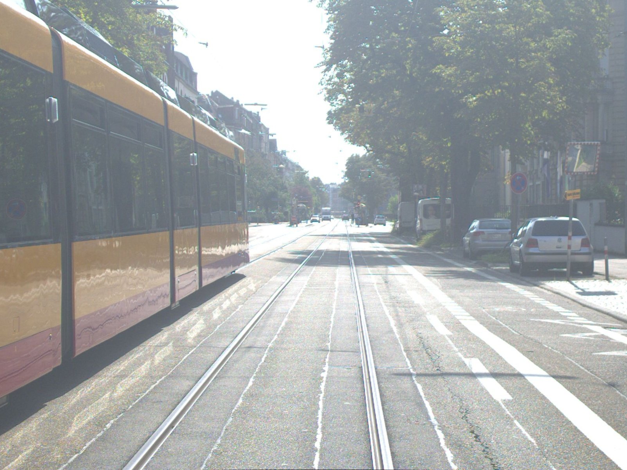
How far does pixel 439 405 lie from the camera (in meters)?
10.4

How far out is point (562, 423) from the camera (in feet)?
31.4

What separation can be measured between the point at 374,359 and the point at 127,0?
32158mm

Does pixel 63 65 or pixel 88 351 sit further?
pixel 88 351

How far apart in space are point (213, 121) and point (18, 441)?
44.6 ft

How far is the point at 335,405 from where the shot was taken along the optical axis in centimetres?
1044

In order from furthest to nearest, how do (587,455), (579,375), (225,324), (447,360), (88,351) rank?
(225,324), (447,360), (579,375), (88,351), (587,455)

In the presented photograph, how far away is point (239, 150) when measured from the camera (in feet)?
85.5

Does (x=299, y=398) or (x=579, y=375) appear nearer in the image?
(x=299, y=398)

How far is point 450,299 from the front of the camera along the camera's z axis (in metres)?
23.6

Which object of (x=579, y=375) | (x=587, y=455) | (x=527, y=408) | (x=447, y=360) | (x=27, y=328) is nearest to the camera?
(x=587, y=455)

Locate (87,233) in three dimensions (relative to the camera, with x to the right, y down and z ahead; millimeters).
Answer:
(-1901, -14, 11302)

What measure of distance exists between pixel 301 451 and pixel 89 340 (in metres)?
3.47

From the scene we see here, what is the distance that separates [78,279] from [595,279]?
21.0 m

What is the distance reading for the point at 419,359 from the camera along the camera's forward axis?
13.8 metres

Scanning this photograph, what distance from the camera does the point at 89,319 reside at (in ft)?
37.1

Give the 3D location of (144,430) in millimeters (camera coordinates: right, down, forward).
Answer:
(-1150, 1319, 9121)

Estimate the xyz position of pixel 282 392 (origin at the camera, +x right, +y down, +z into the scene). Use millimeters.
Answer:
(-257, 1289, 11044)

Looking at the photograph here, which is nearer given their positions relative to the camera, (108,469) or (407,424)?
(108,469)

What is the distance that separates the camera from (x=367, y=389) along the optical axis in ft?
37.3

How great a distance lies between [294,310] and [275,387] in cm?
857

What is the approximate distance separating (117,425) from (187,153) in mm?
9142

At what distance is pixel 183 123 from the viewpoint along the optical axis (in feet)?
59.3
